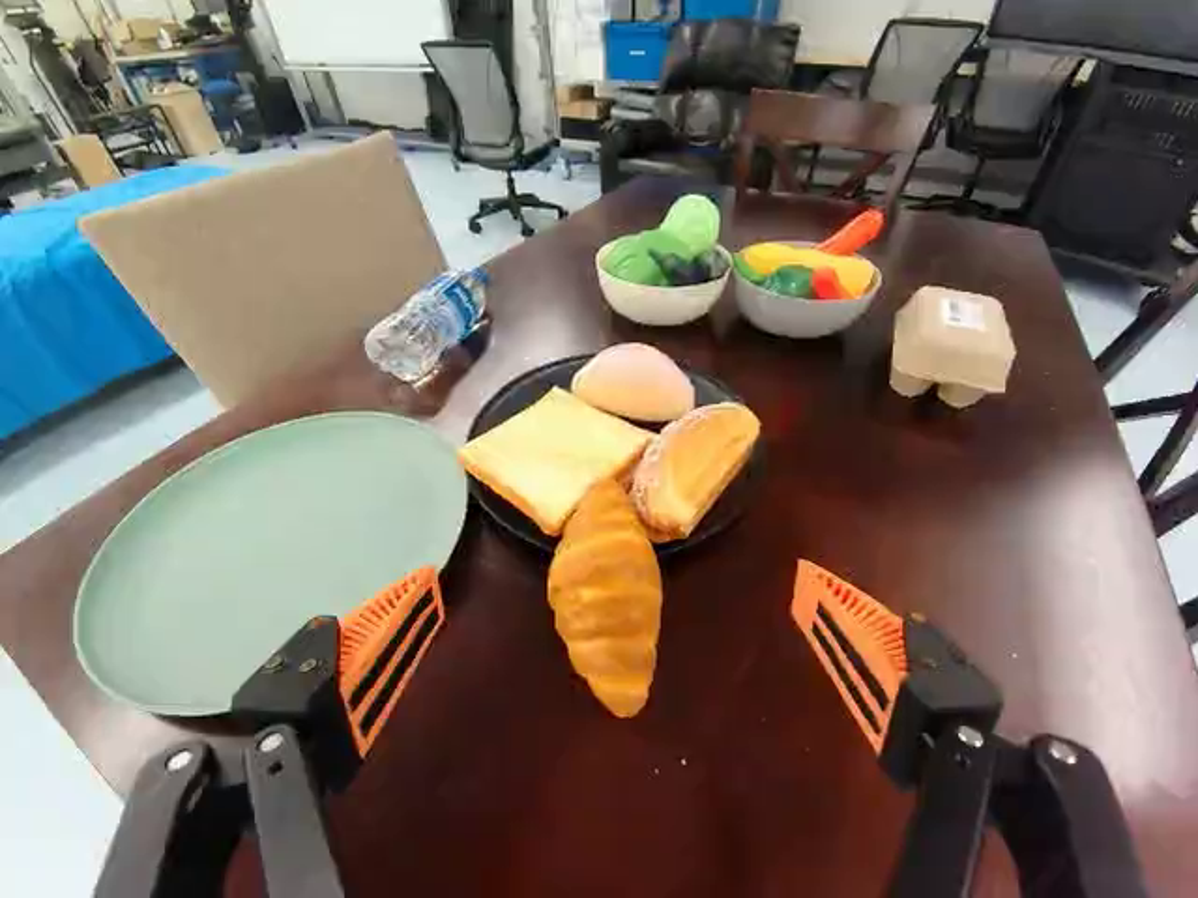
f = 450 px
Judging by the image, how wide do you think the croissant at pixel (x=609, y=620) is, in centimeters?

6.5 cm

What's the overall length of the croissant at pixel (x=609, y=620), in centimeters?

13.0 cm

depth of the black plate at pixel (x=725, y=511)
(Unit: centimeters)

33.9 cm

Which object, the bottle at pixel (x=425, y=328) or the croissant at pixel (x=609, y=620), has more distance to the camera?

the bottle

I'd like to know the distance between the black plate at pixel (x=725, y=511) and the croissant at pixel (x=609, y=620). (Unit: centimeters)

13.8 cm

